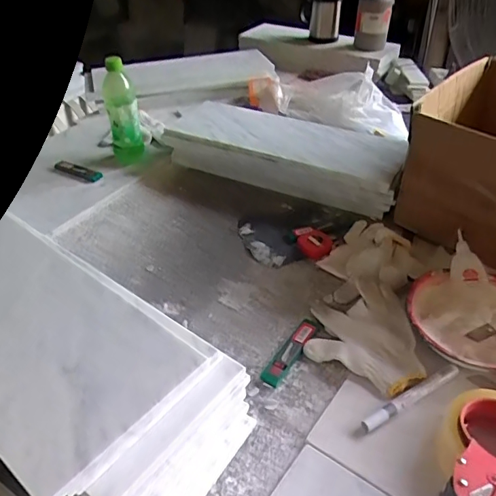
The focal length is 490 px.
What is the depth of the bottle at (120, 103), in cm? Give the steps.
Edges: (111, 56), (132, 162)
Real span across the line of sight ≈ 22.1 cm
Apparent span = √((132 - 111)² + (162 - 56)²) = 108 px
Distance from the camera = focal length × real span / apparent span = 490 × 22.1 / 108 = 100.3 cm
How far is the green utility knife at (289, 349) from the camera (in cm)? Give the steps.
Edges: (314, 321), (265, 384)
Real span across the line of sight ≈ 10.3 cm
Apparent span = √((314 - 265)² + (384 - 321)²) = 80 px
Distance from the camera = focal length × real span / apparent span = 490 × 10.3 / 80 = 63.1 cm
